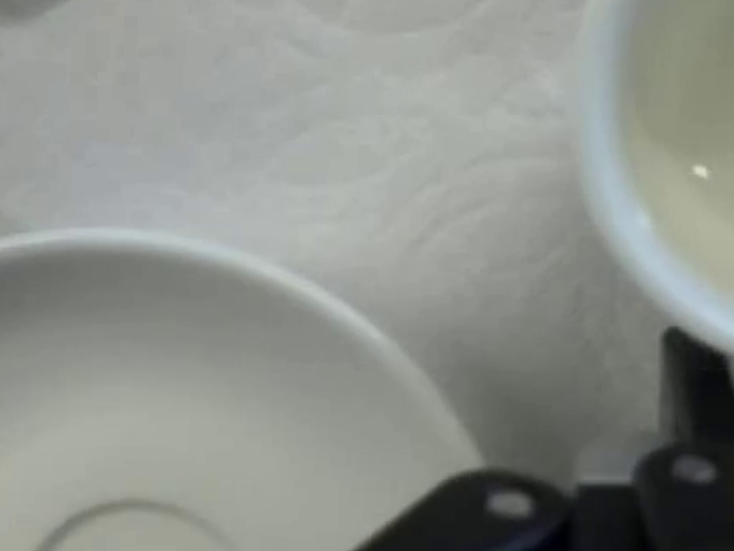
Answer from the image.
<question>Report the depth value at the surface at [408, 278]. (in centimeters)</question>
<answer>19.8</answer>
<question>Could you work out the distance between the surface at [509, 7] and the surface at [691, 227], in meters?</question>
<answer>0.043</answer>
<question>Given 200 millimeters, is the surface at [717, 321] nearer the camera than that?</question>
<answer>Yep.</answer>
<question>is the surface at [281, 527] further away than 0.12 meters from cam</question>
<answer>Yep.</answer>
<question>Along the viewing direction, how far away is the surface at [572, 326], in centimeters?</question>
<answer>19.4</answer>
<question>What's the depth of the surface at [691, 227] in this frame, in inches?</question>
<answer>7.1</answer>
